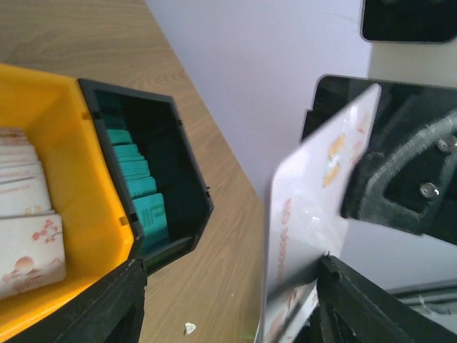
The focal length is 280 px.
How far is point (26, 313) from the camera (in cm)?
17.3
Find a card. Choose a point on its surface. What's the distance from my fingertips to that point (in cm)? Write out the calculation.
Where the fingertips would meet: at (229, 275), depth ≈ 9.5 cm
Card: at (32, 261), depth ≈ 21.0 cm
Ahead = object depth - fingertip depth = 21.0 - 9.5 = 11.5 cm
Right of the fingertips ≈ -14.9 cm
Down from the fingertips ≈ 3.1 cm
Straight-line distance = √(ahead² + right² + down²) = √(11.5² + (-14.9)² + 3.1²) = 19.1 cm
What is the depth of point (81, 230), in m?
0.225
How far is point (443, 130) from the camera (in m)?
0.098
